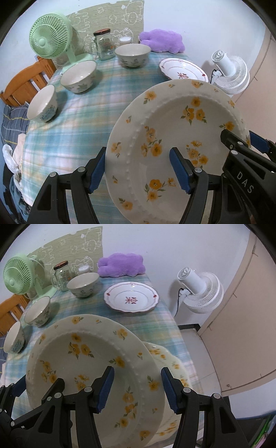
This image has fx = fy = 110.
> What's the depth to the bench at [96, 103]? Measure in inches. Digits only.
11
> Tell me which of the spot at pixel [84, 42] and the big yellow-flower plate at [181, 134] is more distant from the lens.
spot at pixel [84, 42]
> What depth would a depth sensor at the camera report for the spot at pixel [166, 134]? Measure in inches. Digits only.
5
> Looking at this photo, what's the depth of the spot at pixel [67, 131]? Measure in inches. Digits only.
9
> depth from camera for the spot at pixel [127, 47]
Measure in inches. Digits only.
13
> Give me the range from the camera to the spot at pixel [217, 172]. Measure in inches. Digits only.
4
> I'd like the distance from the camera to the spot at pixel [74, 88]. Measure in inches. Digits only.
9
